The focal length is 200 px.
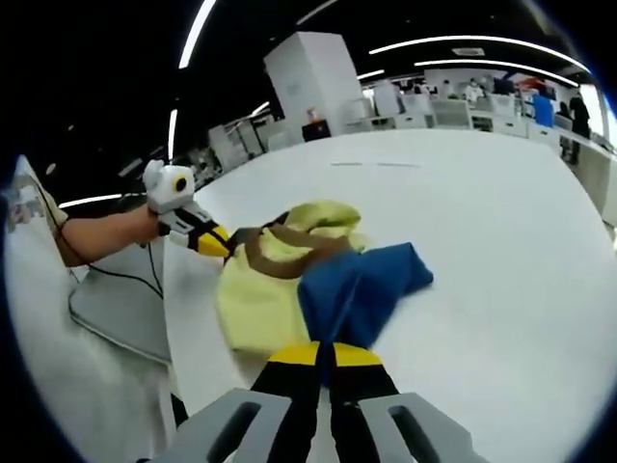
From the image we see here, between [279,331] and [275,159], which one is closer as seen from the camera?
[279,331]

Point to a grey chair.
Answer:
[111, 309]

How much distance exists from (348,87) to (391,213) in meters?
3.38

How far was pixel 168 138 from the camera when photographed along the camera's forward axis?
381.8 cm

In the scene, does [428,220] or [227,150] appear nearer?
[428,220]

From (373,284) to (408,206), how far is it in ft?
0.58

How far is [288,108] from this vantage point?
113.13 inches

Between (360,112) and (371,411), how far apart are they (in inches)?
114.82

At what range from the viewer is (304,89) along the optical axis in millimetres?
2434

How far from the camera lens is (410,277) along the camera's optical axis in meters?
0.17

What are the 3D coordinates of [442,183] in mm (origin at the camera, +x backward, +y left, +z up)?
(-302, -219, 113)

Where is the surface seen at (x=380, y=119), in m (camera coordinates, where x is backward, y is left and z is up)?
(-2.143, -0.772, 1.623)

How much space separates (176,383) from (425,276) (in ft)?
0.93

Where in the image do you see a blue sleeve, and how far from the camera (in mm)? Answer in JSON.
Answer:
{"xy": [352, 289], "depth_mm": 138}

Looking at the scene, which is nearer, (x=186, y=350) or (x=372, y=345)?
(x=372, y=345)

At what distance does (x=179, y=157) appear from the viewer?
168.41 inches

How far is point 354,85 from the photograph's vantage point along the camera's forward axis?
100.71 inches

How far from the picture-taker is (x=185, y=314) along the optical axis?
239 millimetres

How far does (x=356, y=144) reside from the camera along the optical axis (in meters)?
0.78
